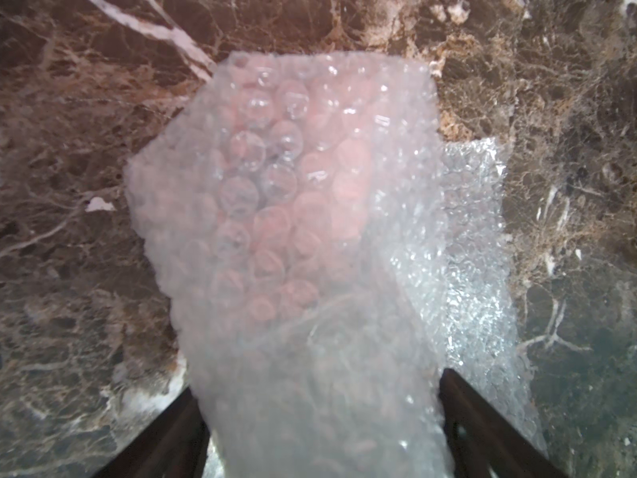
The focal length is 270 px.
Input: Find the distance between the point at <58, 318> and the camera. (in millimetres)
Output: around 106 millimetres
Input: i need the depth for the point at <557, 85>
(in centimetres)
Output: around 17.5 centimetres
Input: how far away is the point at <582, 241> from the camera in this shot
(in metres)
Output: around 0.187 metres
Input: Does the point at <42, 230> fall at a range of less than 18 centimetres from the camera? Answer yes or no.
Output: yes
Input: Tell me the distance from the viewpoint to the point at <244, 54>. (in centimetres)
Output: around 12.0 centimetres
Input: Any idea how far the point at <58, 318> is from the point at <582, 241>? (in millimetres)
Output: around 302 millimetres
